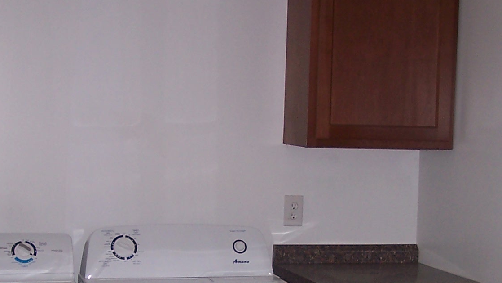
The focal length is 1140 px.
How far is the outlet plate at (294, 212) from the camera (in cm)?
465.7
